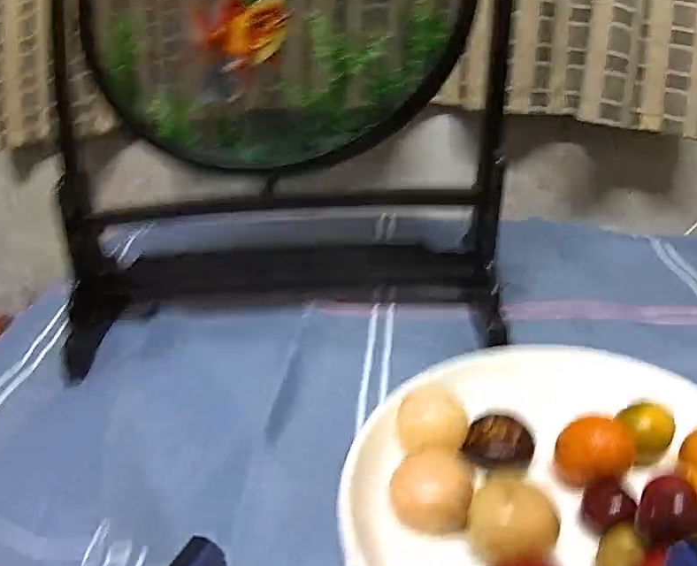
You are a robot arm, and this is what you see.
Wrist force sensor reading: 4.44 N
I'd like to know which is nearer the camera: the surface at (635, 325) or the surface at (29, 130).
surface at (635, 325)
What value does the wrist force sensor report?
4.44 N
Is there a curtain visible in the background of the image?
Yes, there is.
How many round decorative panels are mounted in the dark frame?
There is one round decorative panel in the frame.
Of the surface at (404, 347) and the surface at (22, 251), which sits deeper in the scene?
surface at (22, 251)
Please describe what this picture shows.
The picture shows a plate of assorted fruit-like items on a blue striped cloth, with a dark-framed round decorative screen standing behind it in front of a beige patterned curtain.
